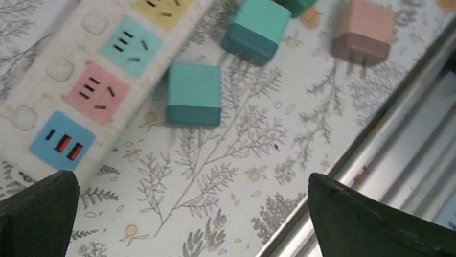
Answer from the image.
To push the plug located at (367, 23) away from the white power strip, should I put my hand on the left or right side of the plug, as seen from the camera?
left
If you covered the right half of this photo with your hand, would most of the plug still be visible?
no
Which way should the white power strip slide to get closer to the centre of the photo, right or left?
right
